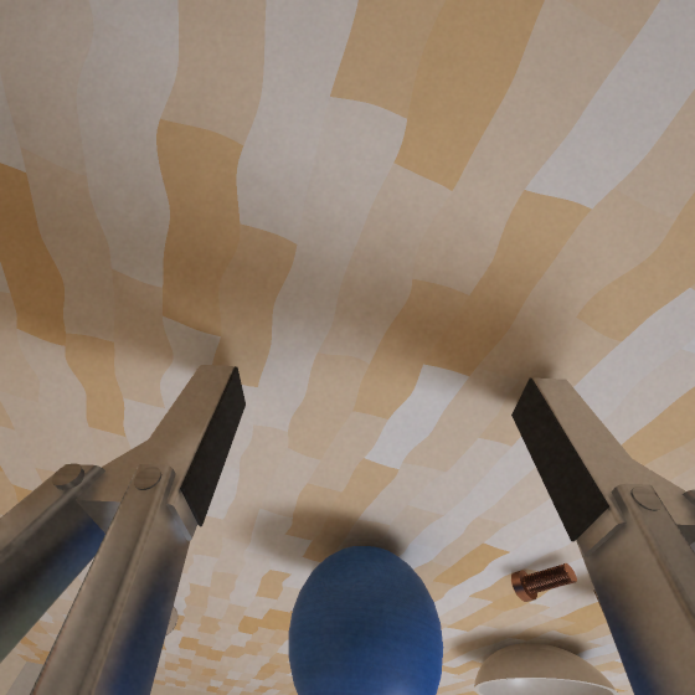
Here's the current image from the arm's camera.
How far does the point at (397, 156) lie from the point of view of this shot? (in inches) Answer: 2.7 in
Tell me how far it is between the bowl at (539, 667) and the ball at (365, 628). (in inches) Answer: 7.1 in
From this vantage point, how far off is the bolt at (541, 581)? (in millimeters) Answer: 162 mm
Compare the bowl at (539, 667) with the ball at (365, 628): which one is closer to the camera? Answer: the ball
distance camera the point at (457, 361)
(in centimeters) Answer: 9.7 cm
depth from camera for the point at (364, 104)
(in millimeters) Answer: 63 mm
